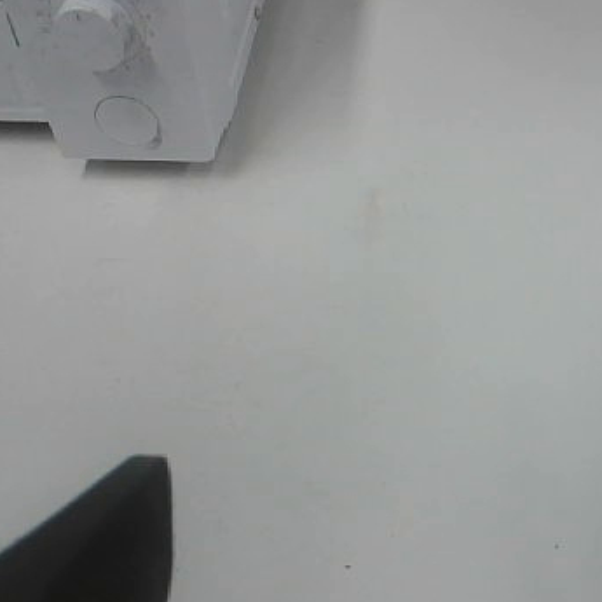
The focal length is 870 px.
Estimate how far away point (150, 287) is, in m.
0.476
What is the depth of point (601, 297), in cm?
46.5
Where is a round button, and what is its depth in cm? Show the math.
Position in the image: (124, 117)
Edge pixels: (96, 121), (157, 121)
Size in the image = 157 - 96 = 61 px
Actual size ~ 3.5 cm
Distance from the camera = focal length * actual size / size in the image = 870 * 3.5 / 61 = 49.9 cm
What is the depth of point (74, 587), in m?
0.090
